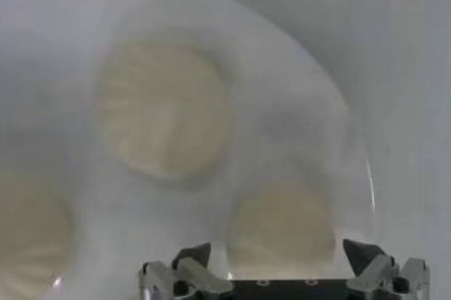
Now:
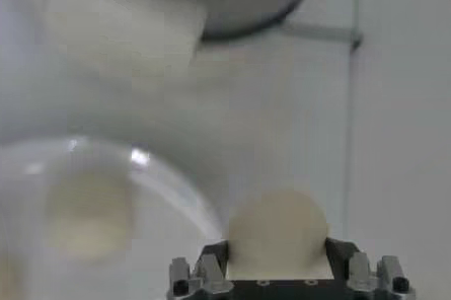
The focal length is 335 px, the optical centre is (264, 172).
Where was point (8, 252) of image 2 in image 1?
[46, 174]
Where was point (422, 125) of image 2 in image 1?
out of view
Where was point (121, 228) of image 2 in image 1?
[210, 135]
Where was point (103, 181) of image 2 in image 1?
[178, 57]
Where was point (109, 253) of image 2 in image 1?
[197, 175]
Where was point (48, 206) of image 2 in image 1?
[96, 98]
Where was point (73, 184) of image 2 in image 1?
[132, 62]
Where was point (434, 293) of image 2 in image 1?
out of view
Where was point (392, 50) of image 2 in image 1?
out of view
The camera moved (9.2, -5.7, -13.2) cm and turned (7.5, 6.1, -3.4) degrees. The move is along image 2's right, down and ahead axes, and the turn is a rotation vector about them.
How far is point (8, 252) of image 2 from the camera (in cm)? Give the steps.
Match in image 1: (46, 174)
Lens distortion: small
Corrected for the turn = (46, 174) rotated by (-7.5, -6.1, 3.4) degrees = (-12, 205)
Parallax in y = 205 - 252 = -47 px
Pixels from centre = 205 - 172 = 33 px
Depth = (focal length * move down - pixels from centre * move ahead) / parallax = (335 * (-5.7) - 33 * (-13.2)) / (-47) = (-1909.5 - (-435.6)) / (-47) = -1473.9 / (-47) = 31.4 cm
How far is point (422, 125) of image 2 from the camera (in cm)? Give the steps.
Match in image 1: out of view, so can't triangulate
Depth: about 57.9 cm
